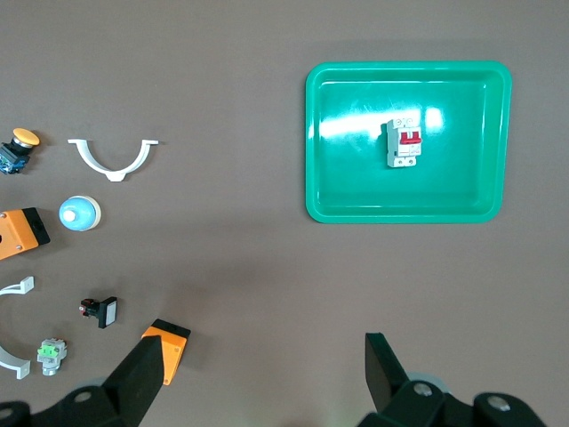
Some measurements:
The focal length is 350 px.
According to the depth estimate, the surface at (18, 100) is 59.8 centimetres from the camera.
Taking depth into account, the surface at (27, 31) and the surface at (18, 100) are 11.5 centimetres apart.
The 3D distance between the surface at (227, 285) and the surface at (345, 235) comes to 23.6 centimetres.
